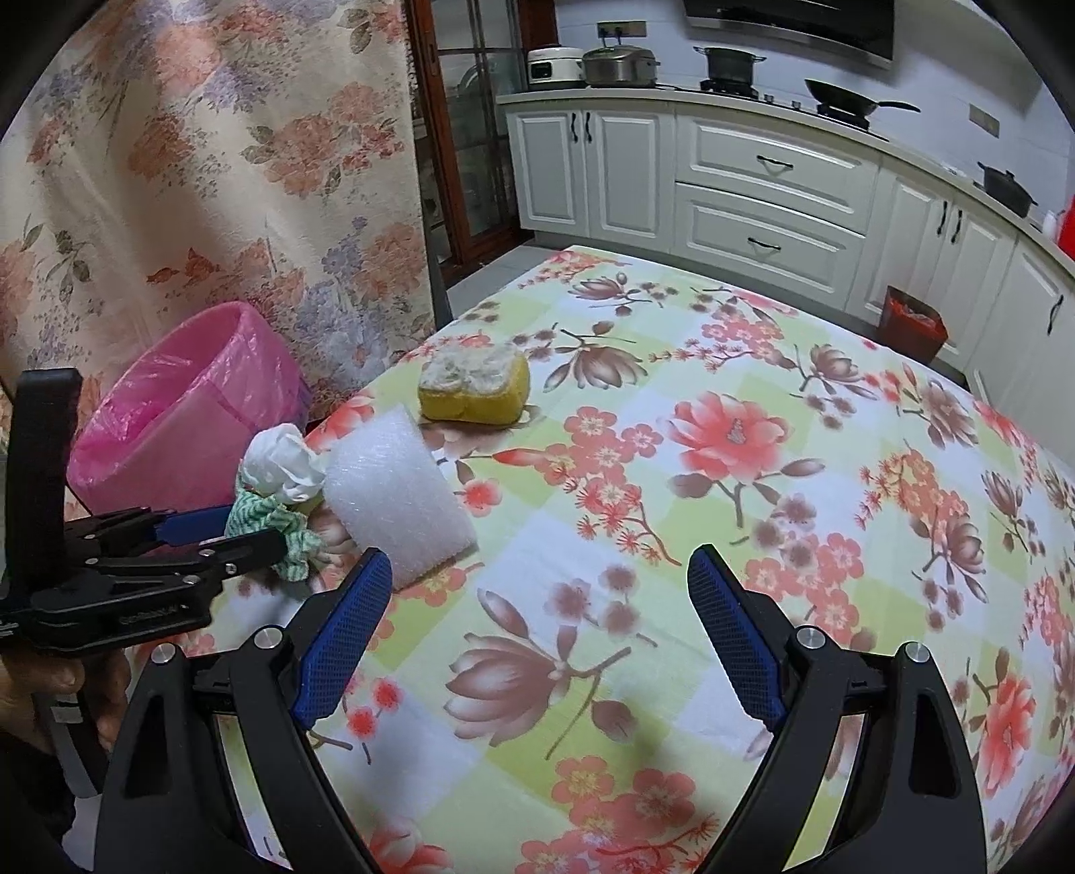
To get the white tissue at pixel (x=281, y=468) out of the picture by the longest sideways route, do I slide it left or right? right
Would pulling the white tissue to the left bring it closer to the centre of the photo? no
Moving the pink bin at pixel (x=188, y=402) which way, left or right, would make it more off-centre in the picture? left
